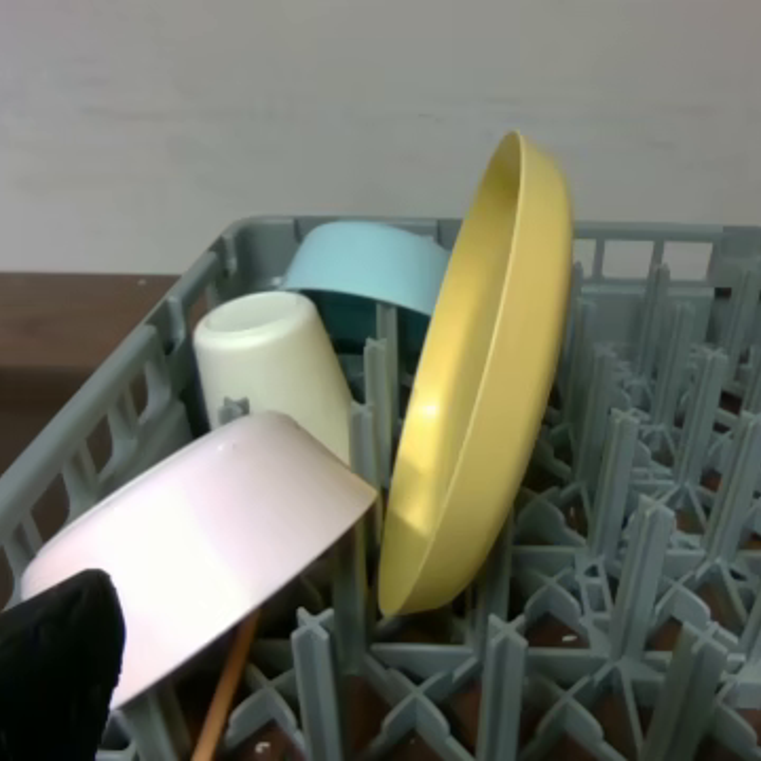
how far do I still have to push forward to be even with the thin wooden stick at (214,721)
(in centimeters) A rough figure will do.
9 cm
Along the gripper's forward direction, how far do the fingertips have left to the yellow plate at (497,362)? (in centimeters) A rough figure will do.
9 cm
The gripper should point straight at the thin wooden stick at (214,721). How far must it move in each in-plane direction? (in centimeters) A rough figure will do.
left: 8 cm; down: 13 cm
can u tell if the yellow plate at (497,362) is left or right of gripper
right
